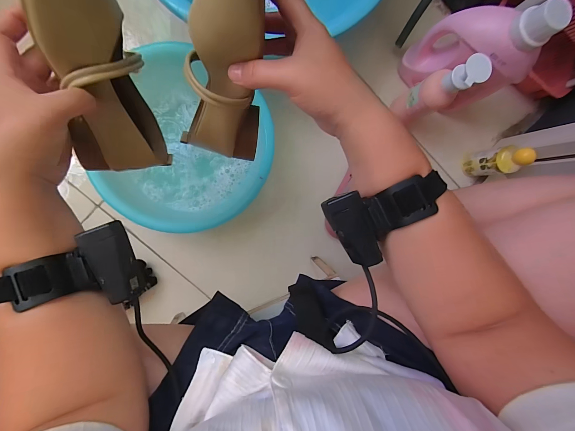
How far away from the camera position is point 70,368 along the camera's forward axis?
0.682 feet

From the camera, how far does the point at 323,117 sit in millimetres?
231

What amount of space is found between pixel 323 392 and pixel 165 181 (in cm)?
49.0

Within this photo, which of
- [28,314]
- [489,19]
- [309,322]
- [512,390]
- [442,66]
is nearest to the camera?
[512,390]

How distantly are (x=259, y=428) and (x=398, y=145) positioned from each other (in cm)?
22.3

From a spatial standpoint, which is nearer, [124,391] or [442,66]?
[124,391]

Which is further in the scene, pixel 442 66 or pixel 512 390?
pixel 442 66

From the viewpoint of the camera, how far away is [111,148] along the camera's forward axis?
30.6 centimetres

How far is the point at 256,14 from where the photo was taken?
7.50 inches

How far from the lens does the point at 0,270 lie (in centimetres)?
21.0

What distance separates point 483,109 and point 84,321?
33.40 inches

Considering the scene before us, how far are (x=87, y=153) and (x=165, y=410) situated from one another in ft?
0.922

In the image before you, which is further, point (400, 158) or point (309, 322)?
point (309, 322)

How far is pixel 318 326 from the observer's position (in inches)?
11.85

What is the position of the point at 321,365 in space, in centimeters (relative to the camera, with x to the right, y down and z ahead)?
(3.0, 13.2, 23.6)

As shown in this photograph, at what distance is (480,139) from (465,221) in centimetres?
57.9

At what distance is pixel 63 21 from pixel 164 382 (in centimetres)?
32.7

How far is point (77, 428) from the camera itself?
7.52 inches

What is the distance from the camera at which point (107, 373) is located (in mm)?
228

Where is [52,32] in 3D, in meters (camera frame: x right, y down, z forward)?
(-0.177, -0.138, 0.202)

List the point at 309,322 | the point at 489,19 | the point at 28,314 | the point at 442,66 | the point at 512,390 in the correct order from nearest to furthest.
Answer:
the point at 512,390
the point at 28,314
the point at 309,322
the point at 489,19
the point at 442,66

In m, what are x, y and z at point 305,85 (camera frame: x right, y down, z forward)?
(0.015, -0.106, 0.219)

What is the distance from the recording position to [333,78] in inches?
8.64
